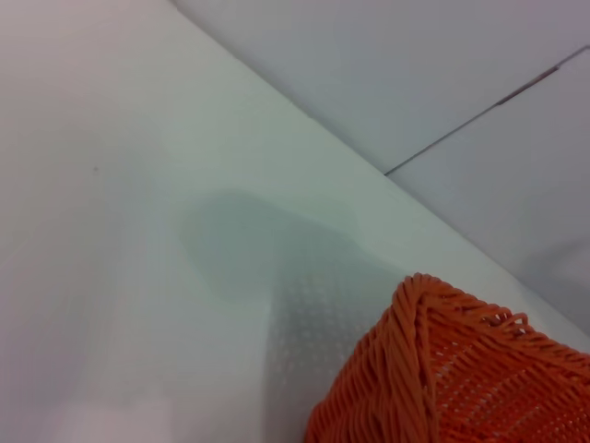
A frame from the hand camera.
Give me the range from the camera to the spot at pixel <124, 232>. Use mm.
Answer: 266 mm
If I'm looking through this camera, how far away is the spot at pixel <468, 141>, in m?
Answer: 0.458 m
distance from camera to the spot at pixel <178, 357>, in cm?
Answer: 25.4 cm
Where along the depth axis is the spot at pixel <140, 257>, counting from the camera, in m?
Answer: 0.265 m
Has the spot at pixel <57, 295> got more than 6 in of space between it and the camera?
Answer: yes
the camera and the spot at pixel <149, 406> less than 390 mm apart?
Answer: yes
